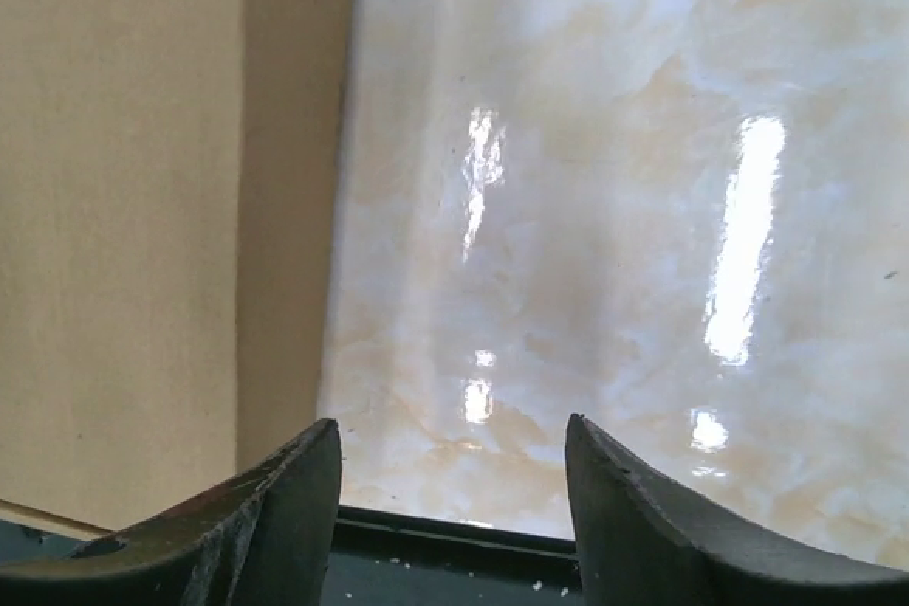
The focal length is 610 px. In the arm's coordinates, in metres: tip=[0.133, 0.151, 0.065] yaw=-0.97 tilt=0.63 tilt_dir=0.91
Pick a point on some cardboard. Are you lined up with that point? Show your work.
Cardboard: pixel (157, 109)
Going straight down, the gripper lands at: (493, 362)
Error right in the picture ~ -0.074 m
Error up in the picture ~ 0.075 m
Picture right, in the arm's axes = (cos(yaw), sin(yaw)) = (cos(-0.97), sin(-0.97)) = (0.565, -0.825)
Picture up, in the arm's axes = (-sin(yaw), cos(yaw)) = (0.825, 0.565)
Move = error right * picture right + error up * picture up = -0.074 * (0.565, -0.825) + 0.075 * (0.825, 0.565) = (0.020, 0.103) m
New position = tip + move = (0.133, 0.151) + (0.020, 0.103) = (0.153, 0.254) m
Distance to move = sqrt(0.020**2 + 0.103**2) = 0.105 m
Lined up (within 0.02 m)? 0.105 >= 0.02, so no
